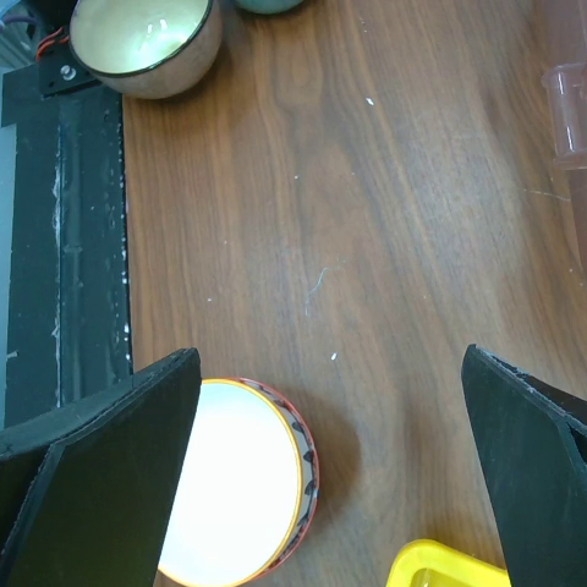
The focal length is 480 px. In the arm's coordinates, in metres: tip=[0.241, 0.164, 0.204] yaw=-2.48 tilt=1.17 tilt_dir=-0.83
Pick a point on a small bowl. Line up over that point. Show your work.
Small bowl: pixel (148, 49)
Spot straight below the gripper: (386, 405)
Gap right in the picture: about -0.205 m
Gap up in the picture: about 0.322 m
Picture right, in the arm's axes = (cos(yaw), sin(yaw)) = (cos(-2.48), sin(-2.48)) = (-0.789, -0.614)
Picture up, in the arm's axes = (-sin(yaw), cos(yaw)) = (0.614, -0.789)
Move = gap right * picture right + gap up * picture up = -0.205 * (-0.789, -0.614) + 0.322 * (0.614, -0.789) = (0.359, -0.128) m
Target = tip + move = (0.241, 0.164) + (0.359, -0.128) = (0.600, 0.036) m
Length of the move = sqrt(0.359^2 + (-0.128)^2) = 0.381 m
Already lined up (within 0.02 m)? 0.381 >= 0.02, so no
